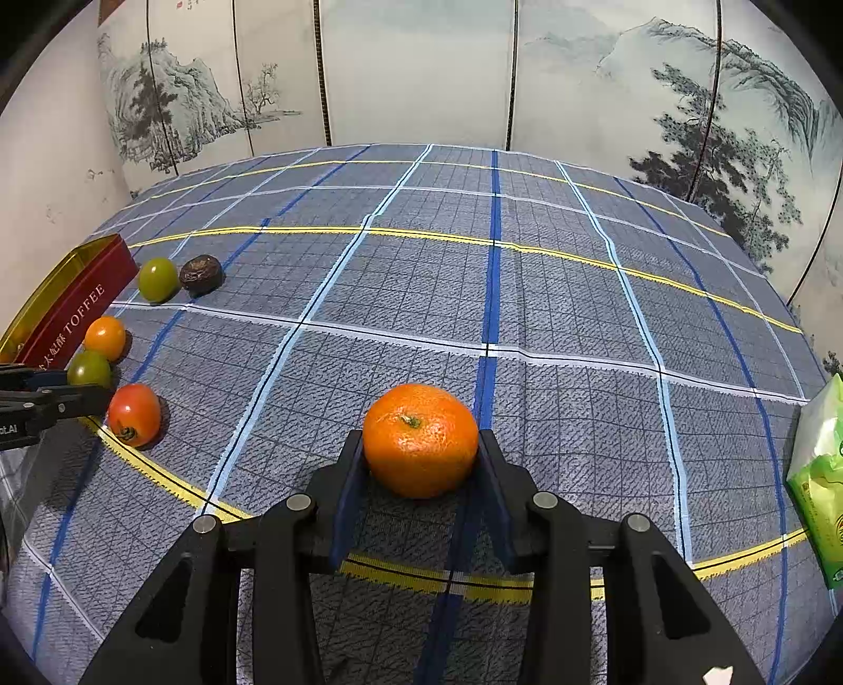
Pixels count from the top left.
Q: A helper must lay a rope straight from the camera to one object. Which requires the longest rope, the orange @ 420,433 or the green fruit @ 159,276?
A: The green fruit.
Q: From the camera's view, the green fruit @ 159,276 is not on which side of the orange @ 420,433: right or left?
A: Right.
Q: Which would a lidar pulse from the camera bounce back from later: the green fruit @ 159,276 or the orange @ 420,433?
A: The green fruit.
Q: To stop the green fruit @ 159,276 from being pushed sideways into the orange @ 420,433, which side of the green fruit @ 159,276 should a stopper go on, right or left, as the camera sees it?
A: Right.
